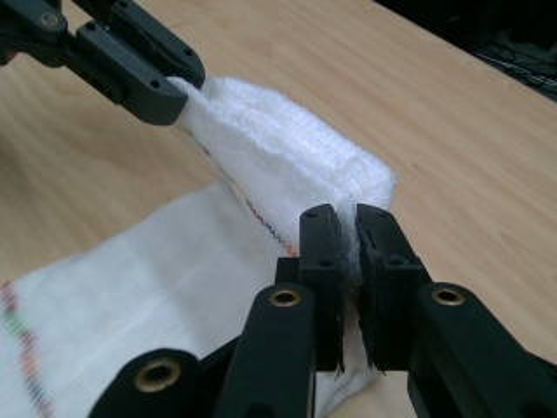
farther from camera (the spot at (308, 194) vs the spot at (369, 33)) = the spot at (369, 33)
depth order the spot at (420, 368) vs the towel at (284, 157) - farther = the towel at (284, 157)
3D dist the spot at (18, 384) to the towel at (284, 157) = 160 mm
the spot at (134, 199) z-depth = 240 mm
